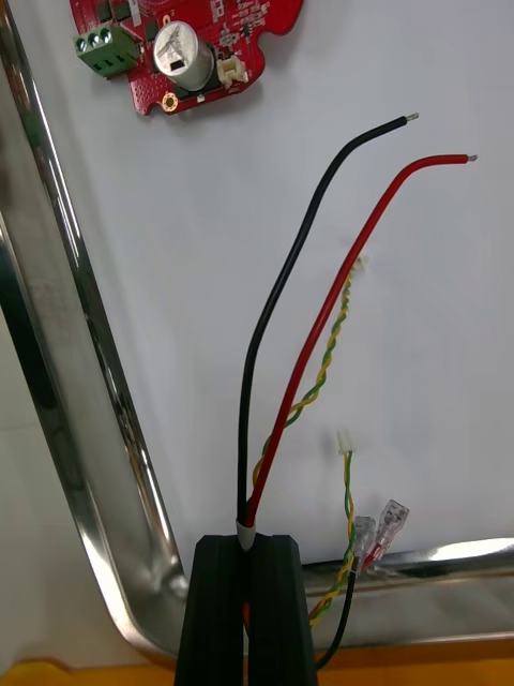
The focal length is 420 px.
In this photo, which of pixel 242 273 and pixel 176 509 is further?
pixel 176 509

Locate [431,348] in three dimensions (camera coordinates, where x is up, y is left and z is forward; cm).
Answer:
(-0.2, -7.2, 16.5)

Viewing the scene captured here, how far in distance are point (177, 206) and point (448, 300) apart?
0.11 m

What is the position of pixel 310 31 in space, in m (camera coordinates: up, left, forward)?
(0.110, -0.022, 0.147)

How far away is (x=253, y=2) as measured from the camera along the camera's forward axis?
137mm

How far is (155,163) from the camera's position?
0.16m

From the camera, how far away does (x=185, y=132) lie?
0.16 m

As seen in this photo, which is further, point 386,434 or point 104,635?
point 104,635

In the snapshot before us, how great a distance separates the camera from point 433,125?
0.15 meters

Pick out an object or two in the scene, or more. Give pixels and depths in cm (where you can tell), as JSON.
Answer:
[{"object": "circuit board", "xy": [181, 44], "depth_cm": 13.1}, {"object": "black cable", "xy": [295, 253]}, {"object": "red cable", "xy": [351, 253]}, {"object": "metal tray", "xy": [95, 353], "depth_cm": 17.7}]

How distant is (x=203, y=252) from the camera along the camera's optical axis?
6.65 inches

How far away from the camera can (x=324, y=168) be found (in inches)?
6.15

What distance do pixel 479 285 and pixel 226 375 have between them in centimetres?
10.4

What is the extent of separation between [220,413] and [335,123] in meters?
0.12

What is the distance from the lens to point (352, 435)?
0.18 meters

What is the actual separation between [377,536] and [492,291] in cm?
11.2

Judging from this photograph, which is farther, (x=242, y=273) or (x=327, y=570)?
(x=327, y=570)

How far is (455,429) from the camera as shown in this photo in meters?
0.17
